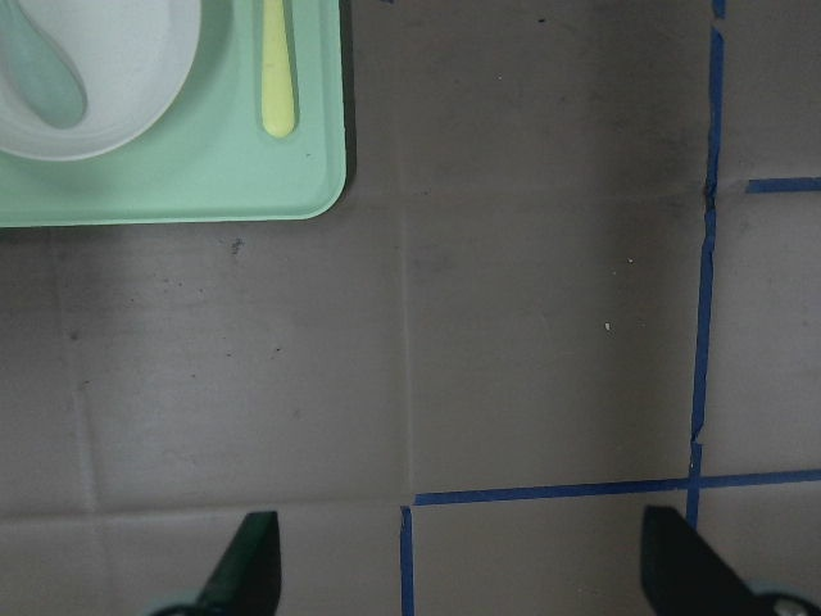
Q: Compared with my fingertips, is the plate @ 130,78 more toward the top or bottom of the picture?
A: Top
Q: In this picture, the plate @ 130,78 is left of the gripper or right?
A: Left
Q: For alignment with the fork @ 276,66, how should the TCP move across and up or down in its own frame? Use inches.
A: 4.2 in left; 7.8 in up
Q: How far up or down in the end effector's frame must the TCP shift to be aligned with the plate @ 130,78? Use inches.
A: 7.4 in up
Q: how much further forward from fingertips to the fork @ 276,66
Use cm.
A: 26.7 cm
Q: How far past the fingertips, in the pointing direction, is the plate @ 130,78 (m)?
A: 0.263 m
